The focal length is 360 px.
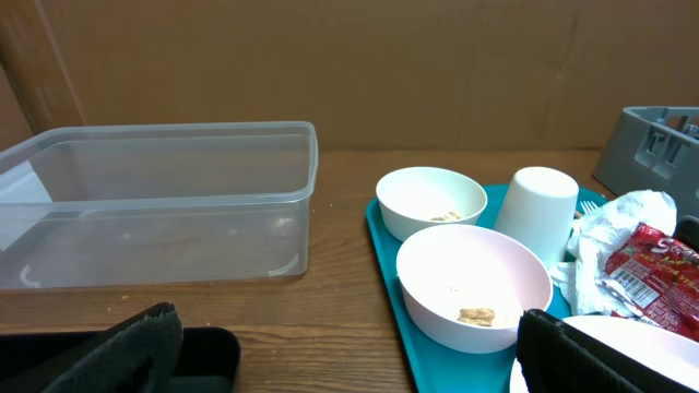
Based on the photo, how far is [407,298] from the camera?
0.920ft

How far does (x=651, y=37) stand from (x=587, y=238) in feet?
1.44

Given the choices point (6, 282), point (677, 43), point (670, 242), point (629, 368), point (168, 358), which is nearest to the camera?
point (629, 368)

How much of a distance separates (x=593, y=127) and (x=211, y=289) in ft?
2.14

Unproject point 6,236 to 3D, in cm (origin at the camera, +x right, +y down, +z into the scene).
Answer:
(-28.7, 3.2, 29.1)

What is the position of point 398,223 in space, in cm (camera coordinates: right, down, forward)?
(4.8, 2.7, 37.1)

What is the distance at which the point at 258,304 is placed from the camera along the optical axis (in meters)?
0.32

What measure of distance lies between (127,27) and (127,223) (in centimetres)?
38.2

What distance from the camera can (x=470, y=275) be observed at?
33.2cm

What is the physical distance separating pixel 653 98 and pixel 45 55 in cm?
97.7

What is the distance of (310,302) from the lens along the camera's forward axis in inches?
12.51

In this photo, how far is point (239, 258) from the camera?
0.33 meters

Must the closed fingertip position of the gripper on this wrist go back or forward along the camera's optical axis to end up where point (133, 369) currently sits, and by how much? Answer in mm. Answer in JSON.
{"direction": "back", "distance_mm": 20}

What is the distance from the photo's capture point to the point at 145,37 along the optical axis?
524mm

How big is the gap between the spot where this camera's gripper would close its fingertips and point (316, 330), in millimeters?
213

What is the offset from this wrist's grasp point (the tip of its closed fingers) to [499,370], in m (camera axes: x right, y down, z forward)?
(0.111, 0.095, 0.165)

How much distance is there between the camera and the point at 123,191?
450mm

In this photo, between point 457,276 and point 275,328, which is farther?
point 457,276

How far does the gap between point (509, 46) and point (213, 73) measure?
18.16 inches

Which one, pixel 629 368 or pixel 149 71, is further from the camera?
pixel 149 71

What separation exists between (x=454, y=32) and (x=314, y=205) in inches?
13.29

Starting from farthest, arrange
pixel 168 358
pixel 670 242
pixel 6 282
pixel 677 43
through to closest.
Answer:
pixel 677 43 → pixel 6 282 → pixel 670 242 → pixel 168 358

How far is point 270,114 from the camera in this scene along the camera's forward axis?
1.931 feet

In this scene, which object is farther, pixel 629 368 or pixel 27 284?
pixel 27 284

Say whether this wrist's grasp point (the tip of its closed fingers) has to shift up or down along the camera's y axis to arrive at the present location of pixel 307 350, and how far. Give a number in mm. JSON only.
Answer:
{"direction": "down", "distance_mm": 86}

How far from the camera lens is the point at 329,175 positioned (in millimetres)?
537

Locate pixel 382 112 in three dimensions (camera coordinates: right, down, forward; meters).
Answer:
(0.052, -0.141, 0.591)
